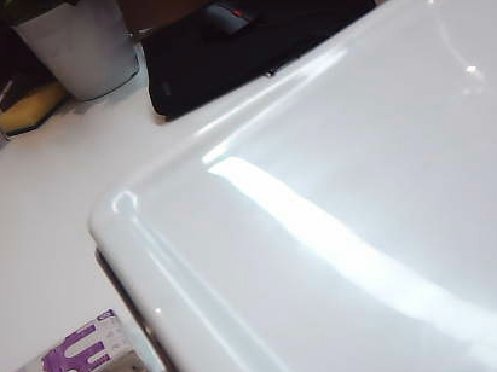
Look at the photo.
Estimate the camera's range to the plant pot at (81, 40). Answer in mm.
Looks like 791 mm.
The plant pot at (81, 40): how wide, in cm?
Somewhere near 13.0 cm.
